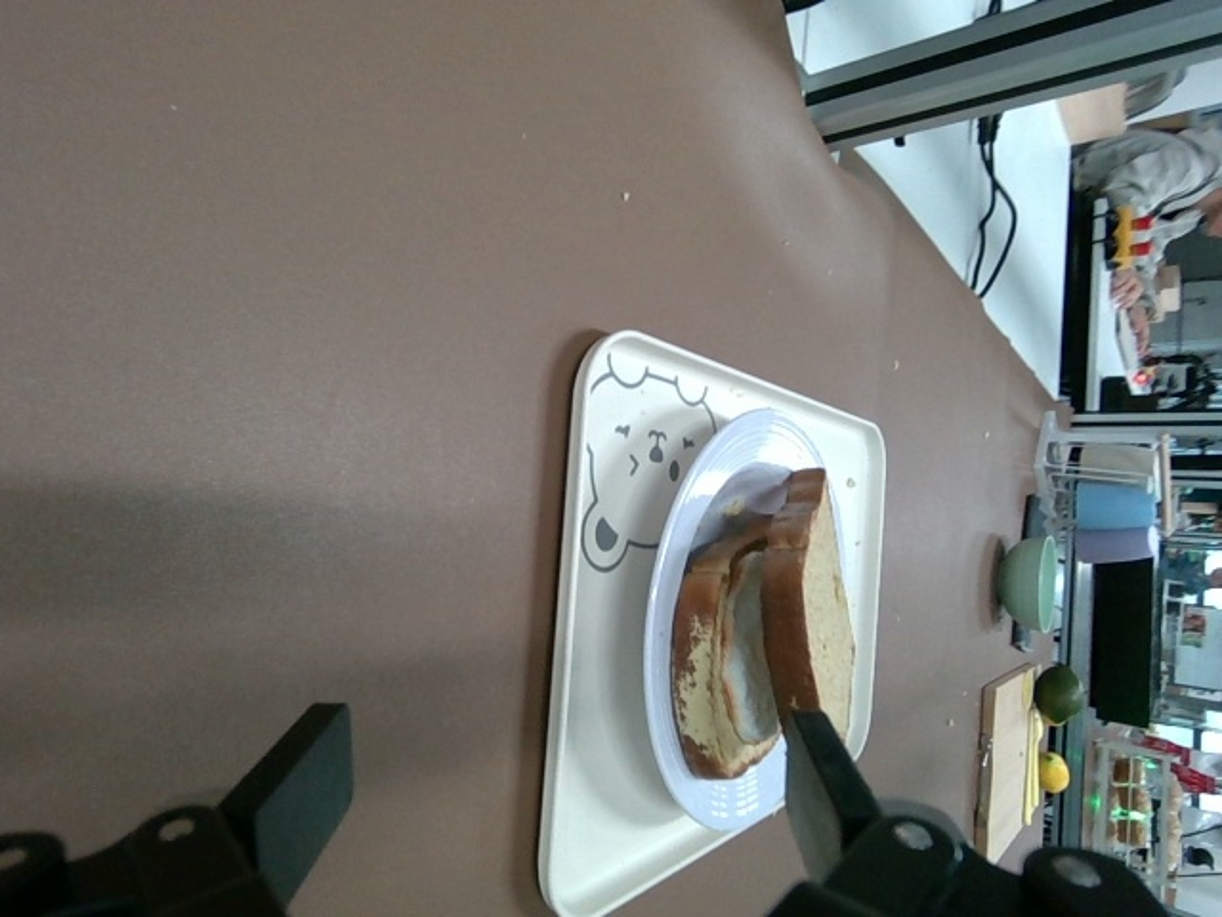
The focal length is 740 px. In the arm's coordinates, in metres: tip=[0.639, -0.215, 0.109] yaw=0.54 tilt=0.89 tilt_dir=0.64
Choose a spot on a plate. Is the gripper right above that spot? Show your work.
Plate: pixel (739, 472)
Going straight down, the gripper lands at: (308, 662)
Offset right in the picture ~ 0.223 m
Offset up in the picture ~ 0.055 m
Picture right, in the arm's axes = (cos(yaw), sin(yaw)) = (cos(0.54), sin(0.54)) = (0.858, 0.514)
Picture up, in the arm's axes = (-sin(yaw), cos(yaw)) = (-0.514, 0.858)
Move = offset right * picture right + offset up * picture up = 0.223 * (0.858, 0.514) + 0.055 * (-0.514, 0.858) = (0.163, 0.162) m
Goal = tip + move = (0.639, -0.215) + (0.163, 0.162) = (0.802, -0.053) m
Length of the move = sqrt(0.163**2 + 0.162**2) = 0.230 m
Lined up (within 0.02 m)? 0.230 >= 0.02, so no
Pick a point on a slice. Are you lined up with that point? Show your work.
Slice: pixel (728, 725)
Going straight down, the gripper lands at: (308, 662)
Offset right in the picture ~ 0.173 m
Offset up in the picture ~ -0.059 m
Picture right, in the arm's axes = (cos(yaw), sin(yaw)) = (cos(0.54), sin(0.54)) = (0.858, 0.514)
Picture up, in the arm's axes = (-sin(yaw), cos(yaw)) = (-0.514, 0.858)
Move = offset right * picture right + offset up * picture up = 0.173 * (0.858, 0.514) + (-0.059) * (-0.514, 0.858) = (0.179, 0.038) m
Goal = tip + move = (0.639, -0.215) + (0.179, 0.038) = (0.818, -0.177) m
Length of the move = sqrt(0.179**2 + 0.038**2) = 0.183 m
Lined up (within 0.02 m)? 0.183 >= 0.02, so no
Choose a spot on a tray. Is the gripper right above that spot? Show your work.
Tray: pixel (617, 835)
Going straight down, the gripper lands at: (308, 662)
Offset right in the picture ~ 0.155 m
Offset up in the picture ~ -0.119 m
Picture right, in the arm's axes = (cos(yaw), sin(yaw)) = (cos(0.54), sin(0.54)) = (0.858, 0.514)
Picture up, in the arm's axes = (-sin(yaw), cos(yaw)) = (-0.514, 0.858)
Move = offset right * picture right + offset up * picture up = 0.155 * (0.858, 0.514) + (-0.119) * (-0.514, 0.858) = (0.194, -0.022) m
Goal = tip + move = (0.639, -0.215) + (0.194, -0.022) = (0.833, -0.237) m
Length of the move = sqrt(0.194**2 + (-0.022)**2) = 0.195 m
Lined up (within 0.02 m)? 0.195 >= 0.02, so no
